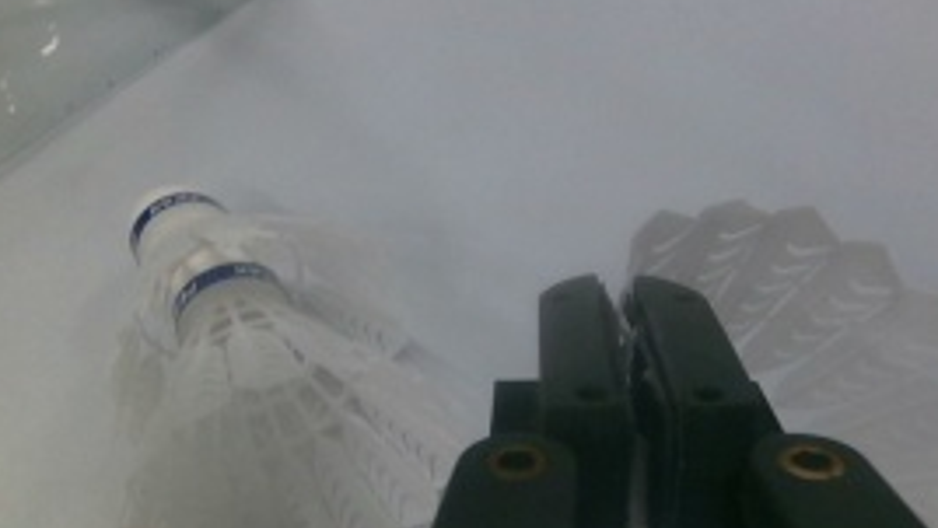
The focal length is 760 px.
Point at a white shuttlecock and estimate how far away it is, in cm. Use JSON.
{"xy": [285, 417], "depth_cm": 16.7}
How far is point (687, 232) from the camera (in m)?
0.191
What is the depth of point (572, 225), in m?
0.198
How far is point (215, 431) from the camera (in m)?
0.163
